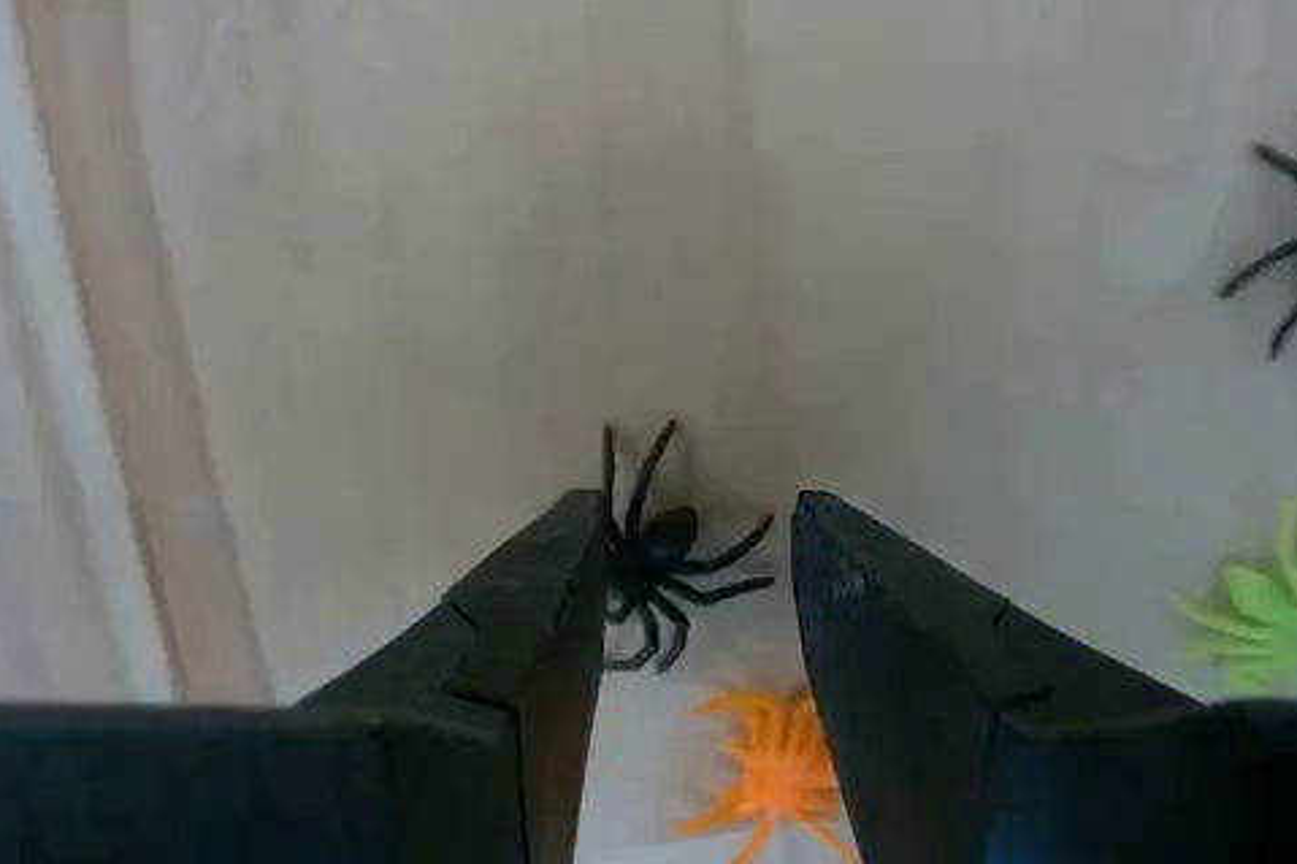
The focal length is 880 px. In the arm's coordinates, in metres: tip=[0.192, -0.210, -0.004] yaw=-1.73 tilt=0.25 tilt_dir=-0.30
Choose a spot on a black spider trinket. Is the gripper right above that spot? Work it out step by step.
Black spider trinket: pixel (664, 562)
Spot straight below the gripper: (698, 511)
Gap right in the picture ≈ -0.005 m
Gap up in the picture ≈ -0.008 m
Picture right, in the arm's axes = (cos(yaw), sin(yaw)) = (cos(-1.73), sin(-1.73)) = (-0.159, -0.987)
Picture up, in the arm's axes = (-sin(yaw), cos(yaw)) = (0.987, -0.159)
Move = gap right · picture right + gap up · picture up = -0.005 · (-0.159, -0.987) + (-0.008) · (0.987, -0.159) = (-0.007, 0.006) m
Goal = tip + move = (0.192, -0.210) + (-0.007, 0.006) = (0.185, -0.204) m
Distance to move = √((-0.007)² + 0.006²) = 0.009 m
Lined up (within 0.02 m)? 0.009 < 0.02, so yes
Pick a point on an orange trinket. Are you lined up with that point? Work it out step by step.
Orange trinket: pixel (773, 762)
Spot straight below the gripper: (698, 511)
Gap right in the picture ≈ 0.011 m
Gap up in the picture ≈ -0.039 m
Picture right, in the arm's axes = (cos(yaw), sin(yaw)) = (cos(-1.73), sin(-1.73)) = (-0.159, -0.987)
Picture up, in the arm's axes = (-sin(yaw), cos(yaw)) = (0.987, -0.159)
Move = gap right · picture right + gap up · picture up = 0.011 · (-0.159, -0.987) + (-0.039) · (0.987, -0.159) = (-0.040, -0.005) m
Goal = tip + move = (0.192, -0.210) + (-0.040, -0.005) = (0.152, -0.215) m
Distance to move = √((-0.040)² + (-0.005)²) = 0.040 m
Lined up (within 0.02 m)? 0.040 ≥ 0.02, so no
